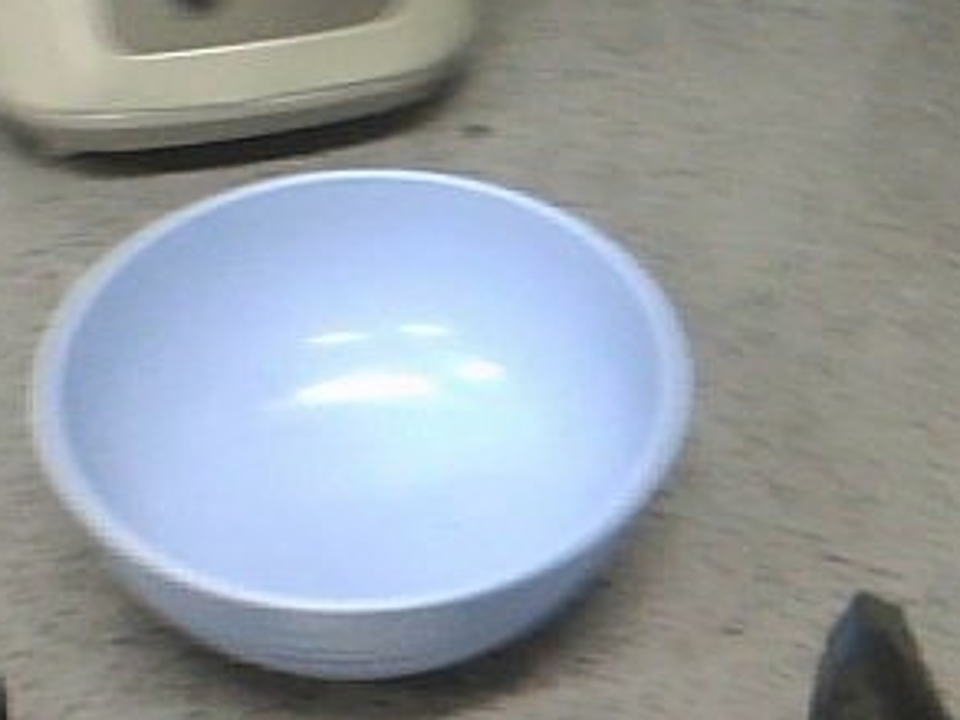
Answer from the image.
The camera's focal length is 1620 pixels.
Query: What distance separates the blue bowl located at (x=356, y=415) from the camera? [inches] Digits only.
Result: 15.5
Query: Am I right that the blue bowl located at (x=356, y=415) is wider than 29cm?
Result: Nope
